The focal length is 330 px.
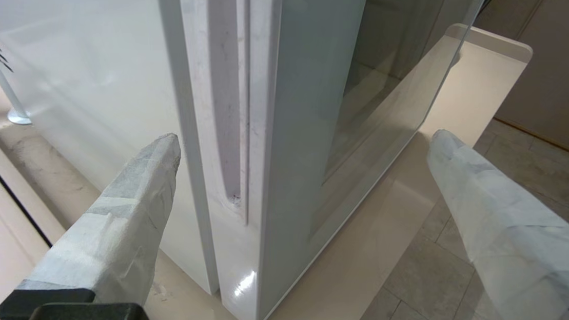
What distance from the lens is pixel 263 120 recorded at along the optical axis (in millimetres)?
131

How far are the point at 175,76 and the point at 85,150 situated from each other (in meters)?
0.23

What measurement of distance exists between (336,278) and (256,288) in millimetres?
140

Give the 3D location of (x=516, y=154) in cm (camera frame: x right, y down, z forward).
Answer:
(120.5, -3.1, 175.1)

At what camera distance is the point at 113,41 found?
0.524 feet

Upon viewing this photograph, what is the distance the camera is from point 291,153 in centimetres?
16.3

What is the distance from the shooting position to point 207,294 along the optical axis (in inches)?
12.53

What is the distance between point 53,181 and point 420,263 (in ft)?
4.39

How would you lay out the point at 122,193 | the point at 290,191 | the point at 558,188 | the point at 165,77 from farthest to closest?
1. the point at 558,188
2. the point at 290,191
3. the point at 165,77
4. the point at 122,193

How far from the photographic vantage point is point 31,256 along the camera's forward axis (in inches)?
12.65

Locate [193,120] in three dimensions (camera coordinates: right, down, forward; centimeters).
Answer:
(-4.4, -1.9, 15.8)

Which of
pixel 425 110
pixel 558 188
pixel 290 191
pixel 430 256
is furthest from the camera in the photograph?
pixel 558 188

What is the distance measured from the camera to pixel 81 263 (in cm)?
8.8

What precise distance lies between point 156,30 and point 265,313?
0.754 ft

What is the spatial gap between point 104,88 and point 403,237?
0.33 meters

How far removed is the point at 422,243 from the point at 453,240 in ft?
0.50

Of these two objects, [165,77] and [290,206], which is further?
[290,206]

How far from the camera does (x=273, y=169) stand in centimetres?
15.5

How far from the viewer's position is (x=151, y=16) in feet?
0.42

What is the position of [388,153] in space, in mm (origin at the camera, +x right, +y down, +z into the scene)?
(120, -8, 388)

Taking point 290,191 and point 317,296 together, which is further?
point 317,296

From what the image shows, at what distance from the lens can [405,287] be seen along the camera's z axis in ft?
4.23

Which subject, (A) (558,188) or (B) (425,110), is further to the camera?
(A) (558,188)
